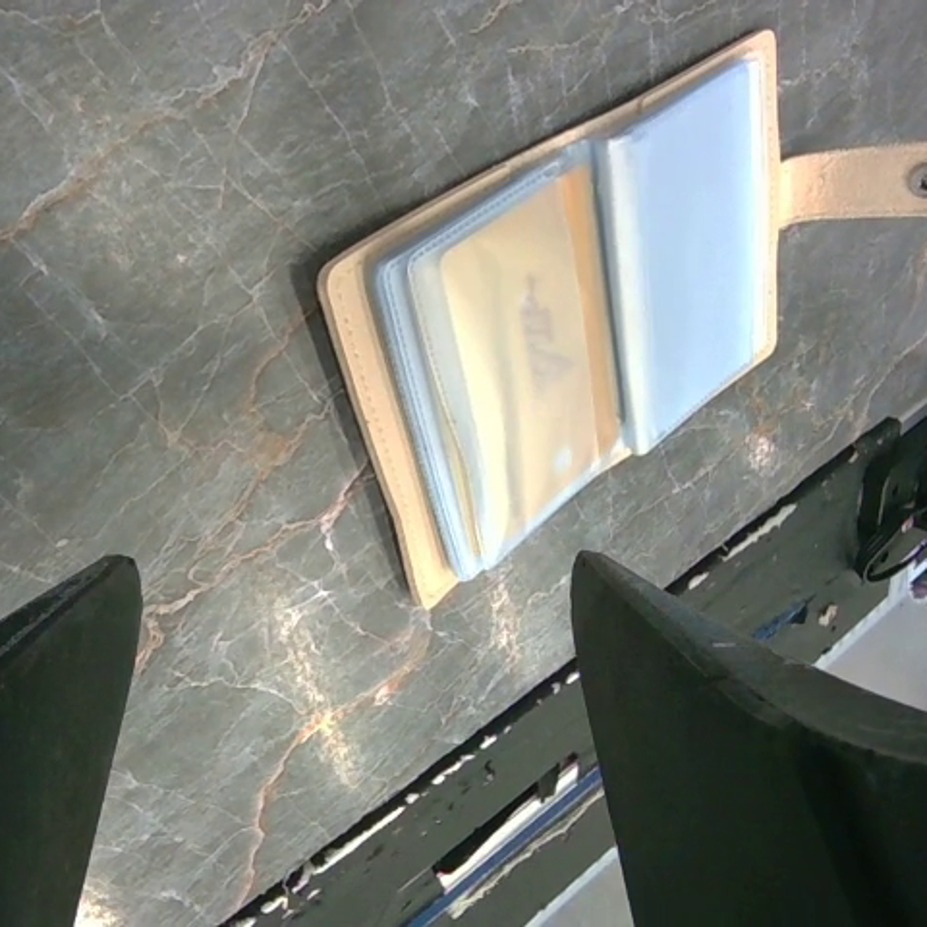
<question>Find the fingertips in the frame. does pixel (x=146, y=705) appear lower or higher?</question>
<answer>Pixel (x=146, y=705) is lower in the frame.</answer>
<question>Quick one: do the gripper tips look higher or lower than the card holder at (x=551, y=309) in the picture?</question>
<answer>In the picture, the gripper tips appear lower than the card holder at (x=551, y=309).</answer>
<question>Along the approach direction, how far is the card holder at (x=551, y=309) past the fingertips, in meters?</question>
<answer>0.083 m.</answer>
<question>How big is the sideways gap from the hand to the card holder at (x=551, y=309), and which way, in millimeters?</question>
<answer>50 mm to the right to line up with the card holder at (x=551, y=309).</answer>
